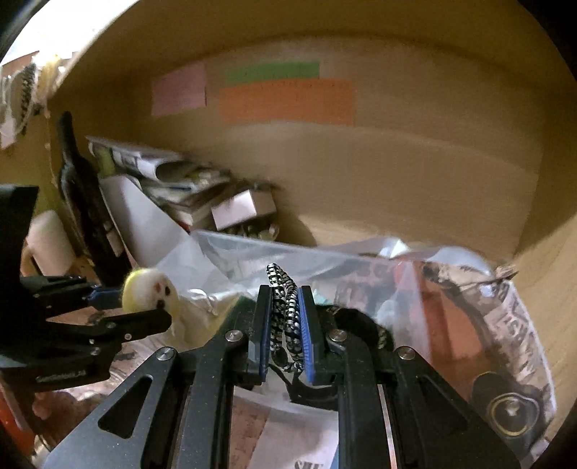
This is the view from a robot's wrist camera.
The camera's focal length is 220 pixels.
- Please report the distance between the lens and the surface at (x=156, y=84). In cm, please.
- 27.3 cm
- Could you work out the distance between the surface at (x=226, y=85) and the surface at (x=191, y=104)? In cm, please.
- 7.3 cm
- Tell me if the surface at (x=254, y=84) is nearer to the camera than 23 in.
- yes
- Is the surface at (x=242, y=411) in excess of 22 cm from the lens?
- no
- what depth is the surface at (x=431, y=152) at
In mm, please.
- 207 mm
